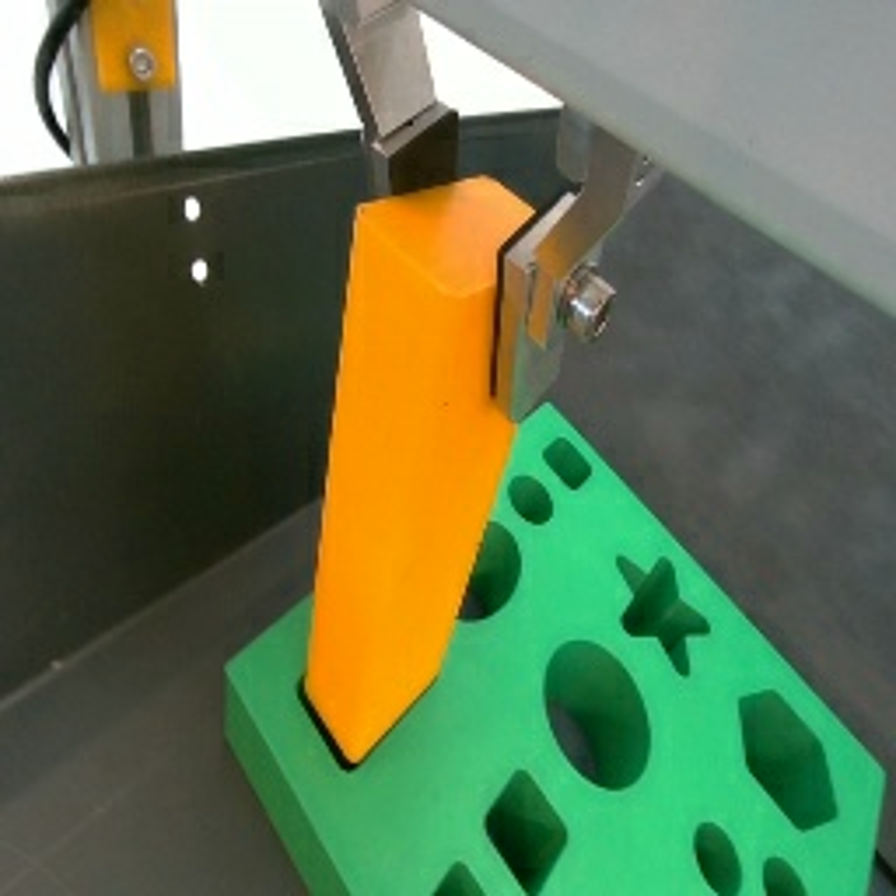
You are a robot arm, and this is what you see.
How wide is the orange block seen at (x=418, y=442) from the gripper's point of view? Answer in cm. Around 4.9cm, I'd say.
